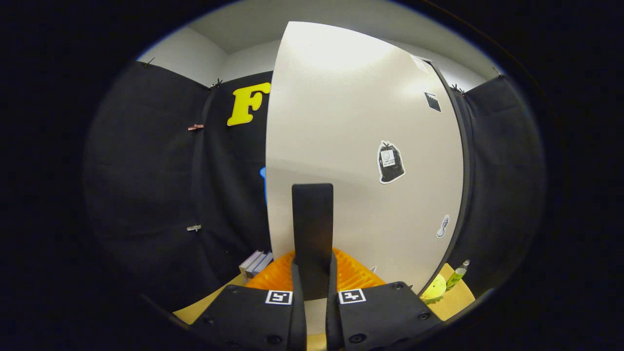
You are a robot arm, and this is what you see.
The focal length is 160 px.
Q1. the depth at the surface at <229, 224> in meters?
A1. ~0.783 meters

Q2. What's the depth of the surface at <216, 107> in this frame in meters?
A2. ~0.747 meters

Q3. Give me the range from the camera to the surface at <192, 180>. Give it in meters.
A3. ~0.692 meters

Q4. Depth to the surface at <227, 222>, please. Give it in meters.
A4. ~0.781 meters

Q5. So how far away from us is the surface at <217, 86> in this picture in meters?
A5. ~0.741 meters

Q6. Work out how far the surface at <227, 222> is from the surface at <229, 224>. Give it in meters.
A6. ~0.019 meters

